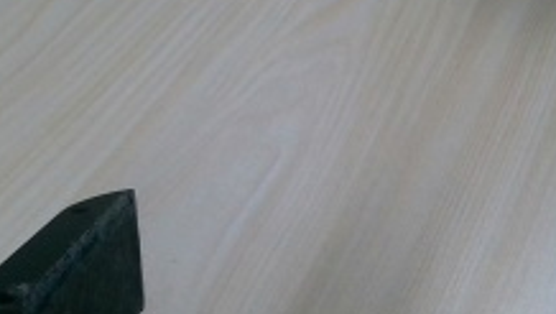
Looking at this photo, what's the depth of the spot at pixel 95,279?
(A) 355 mm
(B) 80 mm
(C) 748 mm
(D) 168 mm
Answer: B
Looking at this photo, what's the depth of the spot at pixel 452,312?
(A) 197 mm
(B) 411 mm
(C) 1791 mm
(D) 858 mm
Answer: A
Looking at this photo, what's the depth of the spot at pixel 54,54?
(A) 257 mm
(B) 128 mm
(C) 64 mm
Answer: A
Looking at this photo, what's the depth of the spot at pixel 131,21?
(A) 269 mm
(B) 175 mm
Answer: A
Looking at this photo, what's the depth of the spot at pixel 445,236?
(A) 393 mm
(B) 212 mm
Answer: B
Looking at this photo, what's the depth of the spot at pixel 360,1?
(A) 83 mm
(B) 152 mm
(C) 278 mm
(D) 45 mm
Answer: C
